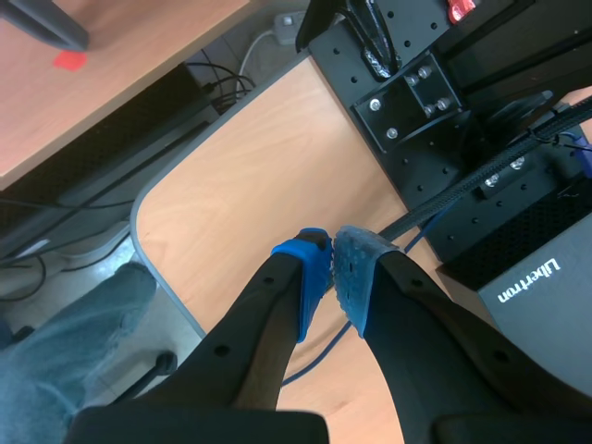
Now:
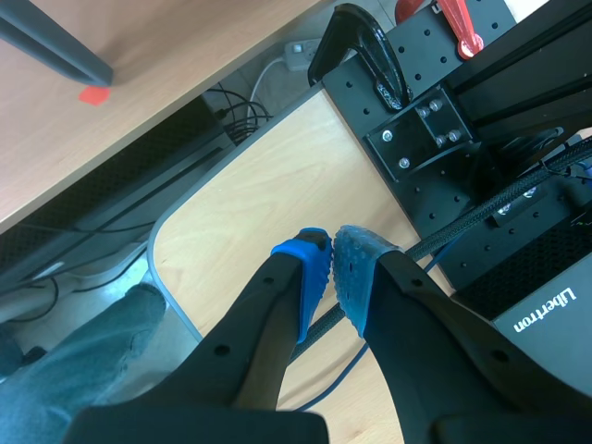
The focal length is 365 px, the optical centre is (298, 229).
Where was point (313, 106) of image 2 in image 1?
[299, 74]
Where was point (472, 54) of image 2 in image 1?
[461, 17]
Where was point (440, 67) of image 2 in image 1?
[430, 34]
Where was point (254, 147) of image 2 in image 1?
[239, 116]
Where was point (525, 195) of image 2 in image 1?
[514, 166]
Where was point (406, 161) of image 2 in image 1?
[394, 131]
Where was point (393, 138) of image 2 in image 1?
[381, 107]
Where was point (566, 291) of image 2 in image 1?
[550, 262]
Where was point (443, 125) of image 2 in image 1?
[432, 93]
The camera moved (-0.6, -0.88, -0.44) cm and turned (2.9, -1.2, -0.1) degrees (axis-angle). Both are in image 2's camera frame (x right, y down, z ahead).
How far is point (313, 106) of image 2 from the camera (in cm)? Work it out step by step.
Same point in image 1: (299, 74)
Lens distortion: small
With the camera's turn undone = (299, 74) rotated by (-2.9, 1.2, 0.1) degrees = (307, 95)
Parallax in y = 95 - 106 = -11 px
Pixels from centre = 95 - 229 = -134 px
Depth = (focal length * move down - pixels from centre * move ahead) / parallax = (365 * (-0.88) - (-134) * (-0.44)) / (-11) = (-321.2 - 58.96) / (-11) = -380.16 / (-11) = 34.6 cm
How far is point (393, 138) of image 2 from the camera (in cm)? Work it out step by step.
Same point in image 1: (381, 107)
Lens distortion: small
With the camera's turn undone = (381, 107) rotated by (-2.9, 1.2, 0.1) degrees = (388, 127)
Parallax in y = 127 - 138 = -11 px
Pixels from centre = 127 - 229 = -102 px
Depth = (focal length * move down - pixels from centre * move ahead) / parallax = (365 * (-0.88) - (-102) * (-0.44)) / (-11) = (-321.2 - 44.88) / (-11) = -366.08 / (-11) = 33.3 cm
